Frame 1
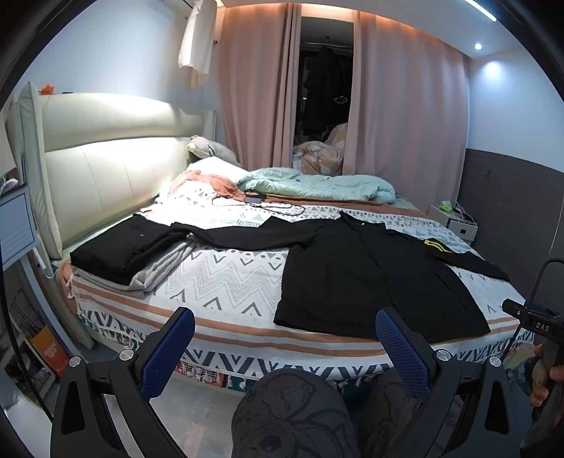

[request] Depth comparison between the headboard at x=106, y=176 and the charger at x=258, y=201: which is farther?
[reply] the charger
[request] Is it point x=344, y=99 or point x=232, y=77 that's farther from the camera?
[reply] point x=344, y=99
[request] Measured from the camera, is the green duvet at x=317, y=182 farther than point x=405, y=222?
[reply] yes
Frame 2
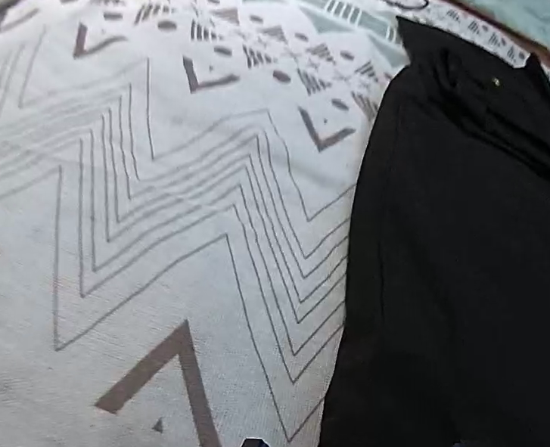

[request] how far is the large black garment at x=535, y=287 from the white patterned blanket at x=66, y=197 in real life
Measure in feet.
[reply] 0.8 ft
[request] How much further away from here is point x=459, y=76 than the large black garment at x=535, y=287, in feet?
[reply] 0.6 ft
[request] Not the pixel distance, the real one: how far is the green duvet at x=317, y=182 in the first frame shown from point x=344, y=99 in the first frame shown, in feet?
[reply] 3.7 ft
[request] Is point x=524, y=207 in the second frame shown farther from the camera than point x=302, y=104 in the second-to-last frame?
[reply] no
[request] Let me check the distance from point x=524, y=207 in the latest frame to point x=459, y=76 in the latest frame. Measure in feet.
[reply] 0.6 ft
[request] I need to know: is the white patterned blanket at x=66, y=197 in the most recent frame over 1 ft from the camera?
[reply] no
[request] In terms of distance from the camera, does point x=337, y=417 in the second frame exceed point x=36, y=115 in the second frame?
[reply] no
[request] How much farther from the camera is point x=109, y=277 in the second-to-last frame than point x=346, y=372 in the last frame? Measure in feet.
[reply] 0.6 ft
